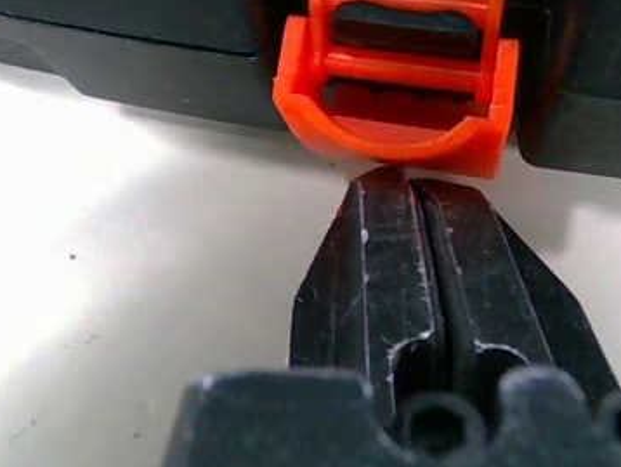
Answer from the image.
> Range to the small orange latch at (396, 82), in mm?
80
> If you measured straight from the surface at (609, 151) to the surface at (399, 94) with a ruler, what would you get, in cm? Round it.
3
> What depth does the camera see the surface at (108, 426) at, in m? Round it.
0.11
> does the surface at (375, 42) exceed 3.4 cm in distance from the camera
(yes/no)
yes
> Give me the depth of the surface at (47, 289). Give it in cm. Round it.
12
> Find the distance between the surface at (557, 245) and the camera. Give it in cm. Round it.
10
